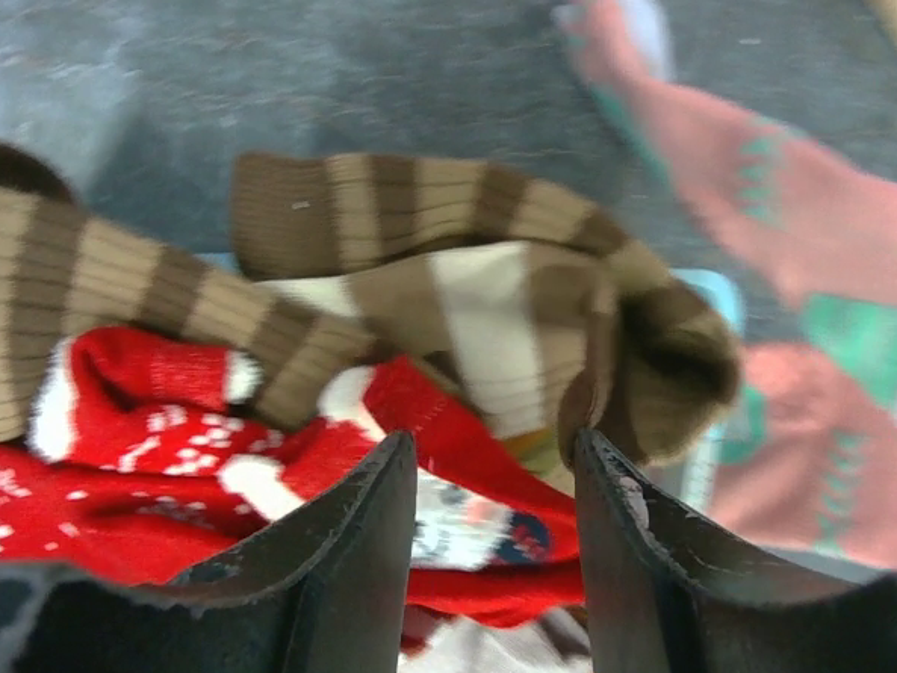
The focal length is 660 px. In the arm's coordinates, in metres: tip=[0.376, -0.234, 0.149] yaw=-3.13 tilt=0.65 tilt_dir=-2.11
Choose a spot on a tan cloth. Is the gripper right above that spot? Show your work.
Tan cloth: pixel (12, 272)
Going straight down, the gripper lands at: (473, 423)
Offset right in the picture ≈ -0.095 m
Offset up in the picture ≈ 0.041 m
Picture right, in the arm's axes = (cos(yaw), sin(yaw)) = (cos(-3.13), sin(-3.13)) = (-1.000, -0.012)
Picture up, in the arm's axes = (-sin(yaw), cos(yaw)) = (0.012, -1.000)
Move = offset right × picture right + offset up × picture up = -0.095 × (-1.000, -0.012) + 0.041 × (0.012, -1.000) = (0.095, -0.040) m
Target = tip + move = (0.376, -0.234) + (0.095, -0.040) = (0.471, -0.274) m
Length of the move = √(0.095² + (-0.040)²) = 0.103 m
Lined up (within 0.02 m)? 0.103 ≥ 0.02, so no
